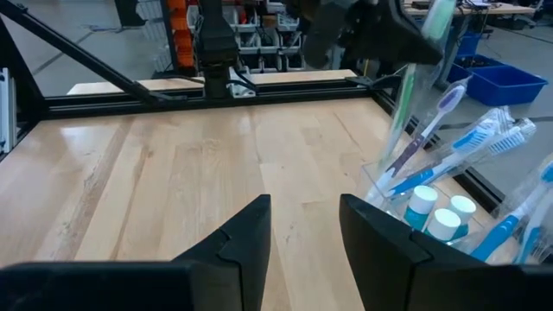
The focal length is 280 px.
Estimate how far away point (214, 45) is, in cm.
52.1
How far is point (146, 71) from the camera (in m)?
2.792
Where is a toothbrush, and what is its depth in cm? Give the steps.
Location: (473, 142)
Endpoints: (405, 191), (497, 123)
Size in the image = sqrt((497 - 405)^2 + (191 - 123)^2) = 114 px
True size: about 10.6 cm
Depth = focal length * true size / size in the image = 280 * 10.6 / 114 = 26.0 cm
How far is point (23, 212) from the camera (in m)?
0.372
